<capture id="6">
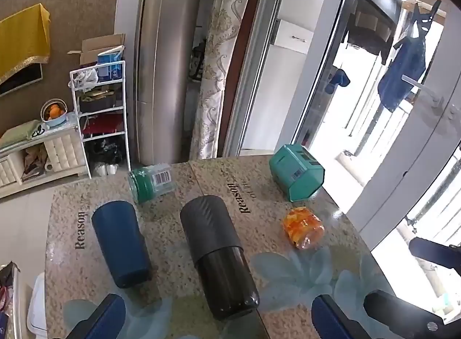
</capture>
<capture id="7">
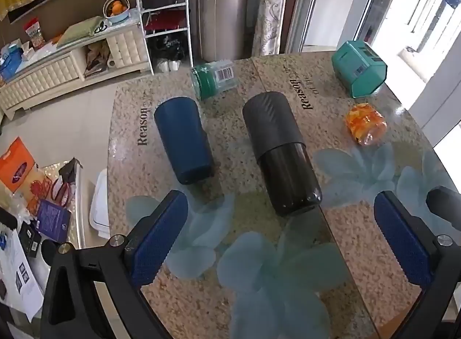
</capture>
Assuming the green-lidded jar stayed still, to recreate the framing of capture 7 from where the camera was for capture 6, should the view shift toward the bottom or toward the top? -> toward the bottom
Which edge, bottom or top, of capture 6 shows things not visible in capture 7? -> top
